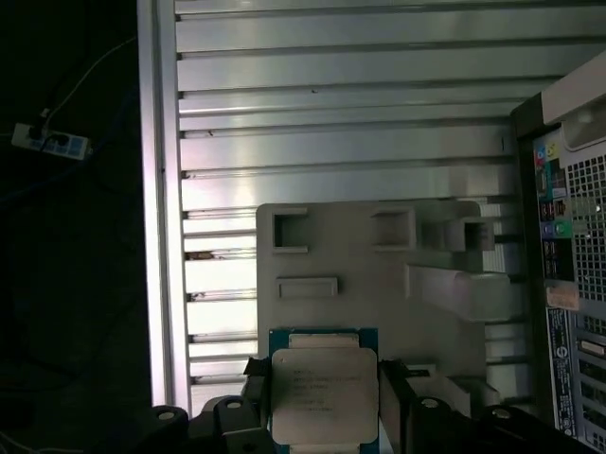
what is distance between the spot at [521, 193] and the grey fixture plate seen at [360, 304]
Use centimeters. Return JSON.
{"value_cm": 18.6}

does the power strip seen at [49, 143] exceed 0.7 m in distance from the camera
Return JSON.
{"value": true}

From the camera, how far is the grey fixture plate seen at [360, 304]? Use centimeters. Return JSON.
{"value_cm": 35.6}

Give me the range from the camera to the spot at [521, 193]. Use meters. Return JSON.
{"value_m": 0.353}

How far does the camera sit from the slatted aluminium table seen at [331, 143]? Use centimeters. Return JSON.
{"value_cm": 36.8}

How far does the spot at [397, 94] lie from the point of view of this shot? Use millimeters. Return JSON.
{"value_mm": 372}

